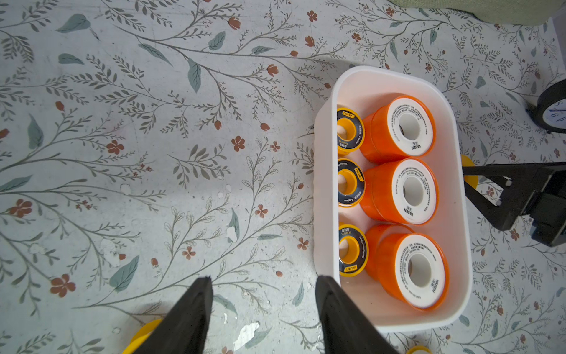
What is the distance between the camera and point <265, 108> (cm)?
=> 24.9 centimetres, roughly.
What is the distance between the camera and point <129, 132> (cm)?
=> 20.9 centimetres from the camera.
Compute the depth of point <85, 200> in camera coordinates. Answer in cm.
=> Maybe 19.2 centimetres.
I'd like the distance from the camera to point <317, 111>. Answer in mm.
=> 266 millimetres or so.
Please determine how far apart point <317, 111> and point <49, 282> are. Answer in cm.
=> About 32.4 centimetres, straight-line.
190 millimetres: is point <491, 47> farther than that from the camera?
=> yep
